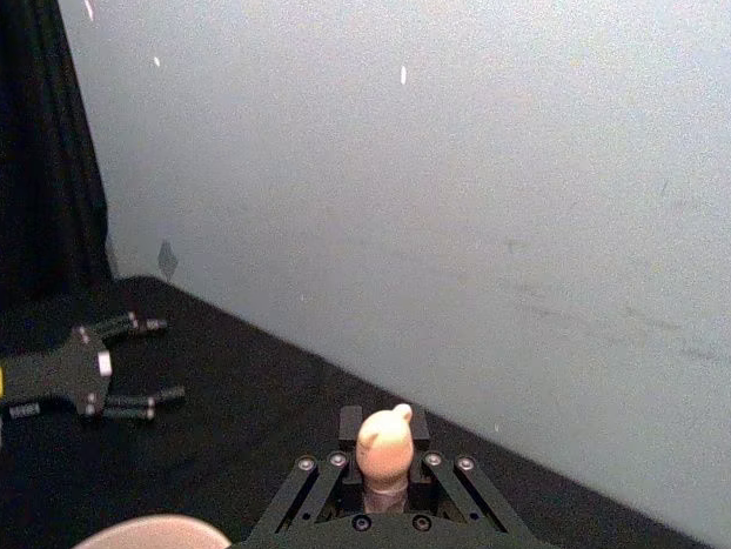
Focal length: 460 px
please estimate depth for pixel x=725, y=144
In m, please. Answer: Approximately 0.316 m.
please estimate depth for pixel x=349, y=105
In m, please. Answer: Approximately 0.493 m.
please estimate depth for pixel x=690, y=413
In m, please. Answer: Approximately 0.378 m.
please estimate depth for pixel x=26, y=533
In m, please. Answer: Approximately 0.377 m.
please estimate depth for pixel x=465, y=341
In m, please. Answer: Approximately 0.491 m.
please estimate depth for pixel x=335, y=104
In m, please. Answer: Approximately 0.504 m.
